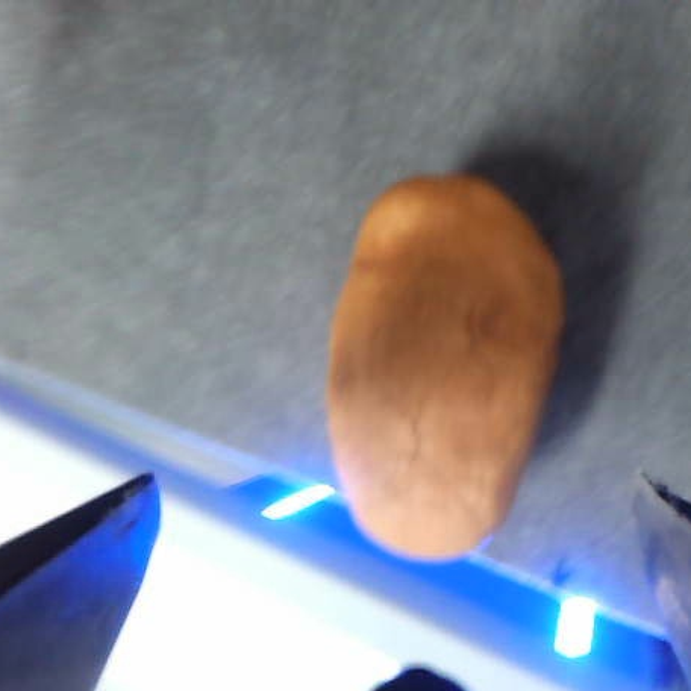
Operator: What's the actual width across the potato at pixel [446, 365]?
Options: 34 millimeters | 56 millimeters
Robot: 56 millimeters
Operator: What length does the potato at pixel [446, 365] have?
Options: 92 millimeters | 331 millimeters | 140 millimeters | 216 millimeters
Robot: 92 millimeters
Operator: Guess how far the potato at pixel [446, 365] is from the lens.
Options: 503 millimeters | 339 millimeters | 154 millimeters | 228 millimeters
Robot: 154 millimeters
